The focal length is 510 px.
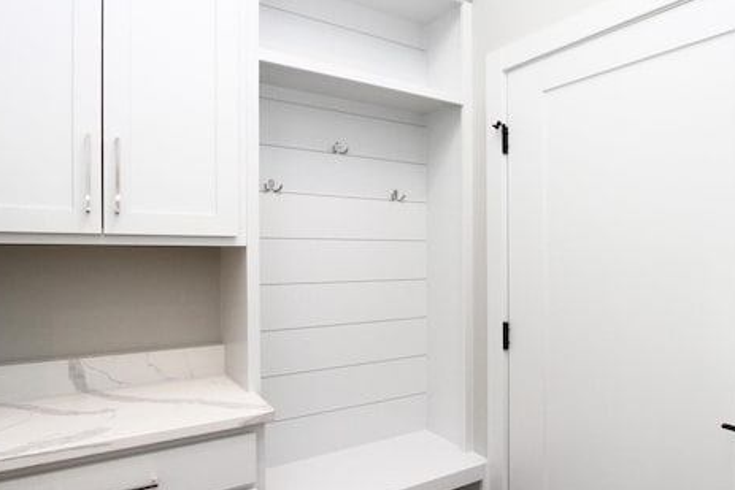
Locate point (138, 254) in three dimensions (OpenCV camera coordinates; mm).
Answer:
(-753, 35, 1721)

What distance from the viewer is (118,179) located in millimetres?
1364

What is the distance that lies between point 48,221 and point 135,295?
1.54 feet

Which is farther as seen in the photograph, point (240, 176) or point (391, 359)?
point (391, 359)

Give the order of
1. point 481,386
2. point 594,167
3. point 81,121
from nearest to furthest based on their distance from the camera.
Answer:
point 81,121 < point 594,167 < point 481,386

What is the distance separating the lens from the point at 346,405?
6.74 ft

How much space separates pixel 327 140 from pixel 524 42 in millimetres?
800

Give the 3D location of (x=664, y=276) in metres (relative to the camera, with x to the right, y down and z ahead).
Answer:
(0.84, 0.09, 1.41)

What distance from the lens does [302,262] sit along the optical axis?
1.99m

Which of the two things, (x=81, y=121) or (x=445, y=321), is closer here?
(x=81, y=121)

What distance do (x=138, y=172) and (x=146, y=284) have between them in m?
0.48

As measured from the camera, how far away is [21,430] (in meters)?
1.25

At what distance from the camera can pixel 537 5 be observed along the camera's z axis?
1785 millimetres

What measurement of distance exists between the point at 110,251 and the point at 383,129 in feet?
3.74

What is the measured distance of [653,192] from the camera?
1.44 m

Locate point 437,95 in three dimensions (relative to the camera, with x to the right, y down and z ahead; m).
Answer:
(0.27, -0.57, 2.00)

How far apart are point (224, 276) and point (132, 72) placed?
0.71m

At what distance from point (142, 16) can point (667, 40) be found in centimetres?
142

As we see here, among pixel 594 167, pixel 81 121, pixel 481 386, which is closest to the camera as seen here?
pixel 81 121

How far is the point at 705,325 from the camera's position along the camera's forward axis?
4.32 feet

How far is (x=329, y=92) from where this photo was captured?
2.02 metres

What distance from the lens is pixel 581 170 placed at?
163 centimetres

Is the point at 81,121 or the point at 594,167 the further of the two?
the point at 594,167
